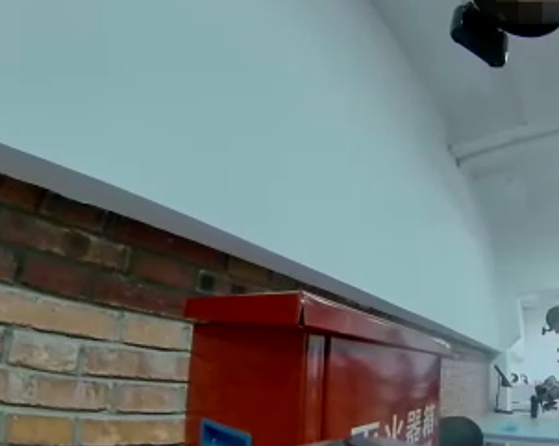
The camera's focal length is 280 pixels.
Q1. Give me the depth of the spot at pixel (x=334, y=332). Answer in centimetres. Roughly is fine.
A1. 18 cm

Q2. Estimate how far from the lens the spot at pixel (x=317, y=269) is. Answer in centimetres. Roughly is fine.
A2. 59 cm

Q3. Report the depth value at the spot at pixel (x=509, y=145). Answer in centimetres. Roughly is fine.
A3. 162 cm

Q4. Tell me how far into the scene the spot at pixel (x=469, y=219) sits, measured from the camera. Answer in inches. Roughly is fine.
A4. 72 in

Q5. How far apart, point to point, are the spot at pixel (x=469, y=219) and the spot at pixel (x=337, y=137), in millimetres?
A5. 1620 mm

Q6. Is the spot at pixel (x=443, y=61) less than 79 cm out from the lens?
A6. No

